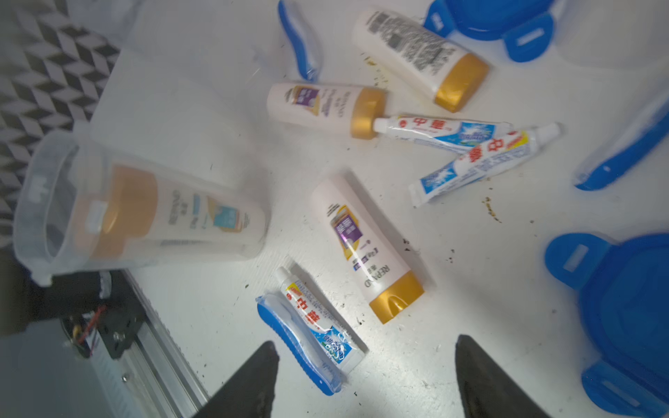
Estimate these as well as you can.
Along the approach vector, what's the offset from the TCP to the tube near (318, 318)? 7.9 cm
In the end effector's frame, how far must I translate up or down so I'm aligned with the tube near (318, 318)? down: 7.2 cm
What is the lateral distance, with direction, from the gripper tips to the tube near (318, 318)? left: 3.0 cm
